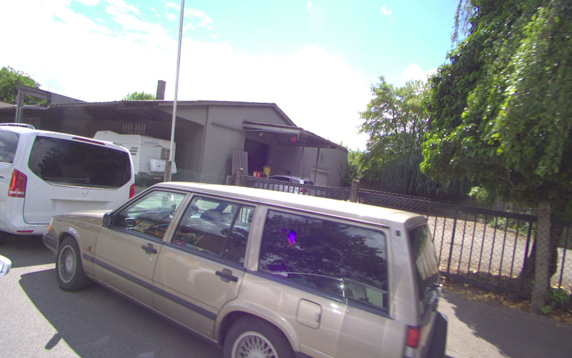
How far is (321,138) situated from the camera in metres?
19.6

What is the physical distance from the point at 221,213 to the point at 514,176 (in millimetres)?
5213

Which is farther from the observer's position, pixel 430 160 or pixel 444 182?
pixel 444 182

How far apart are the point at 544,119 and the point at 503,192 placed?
90.9 inches

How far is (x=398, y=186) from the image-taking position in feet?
93.2

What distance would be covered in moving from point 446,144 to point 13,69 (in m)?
74.2

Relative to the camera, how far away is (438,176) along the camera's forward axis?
5.76 meters

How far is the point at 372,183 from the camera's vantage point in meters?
35.8

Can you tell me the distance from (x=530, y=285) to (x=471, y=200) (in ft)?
75.0

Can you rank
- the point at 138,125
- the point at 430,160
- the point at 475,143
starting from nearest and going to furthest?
the point at 475,143 → the point at 430,160 → the point at 138,125

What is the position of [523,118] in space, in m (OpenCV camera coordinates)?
(2.64, -0.74, 3.29)

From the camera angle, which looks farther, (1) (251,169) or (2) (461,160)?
(1) (251,169)

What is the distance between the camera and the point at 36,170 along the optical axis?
4.28 meters

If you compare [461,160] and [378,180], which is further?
[378,180]

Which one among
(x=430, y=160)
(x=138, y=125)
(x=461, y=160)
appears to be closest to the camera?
(x=461, y=160)

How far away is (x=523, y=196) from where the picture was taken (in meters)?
4.92

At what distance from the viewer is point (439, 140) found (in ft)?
15.8

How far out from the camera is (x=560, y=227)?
439 centimetres

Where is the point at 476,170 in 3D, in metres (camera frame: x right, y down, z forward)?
(3.15, -0.26, 4.88)

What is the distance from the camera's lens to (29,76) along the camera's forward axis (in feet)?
179

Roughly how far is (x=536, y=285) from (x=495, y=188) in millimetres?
1564

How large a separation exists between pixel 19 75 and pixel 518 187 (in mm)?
69230

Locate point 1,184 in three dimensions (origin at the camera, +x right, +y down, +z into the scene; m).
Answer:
(-4.12, -0.03, 4.24)
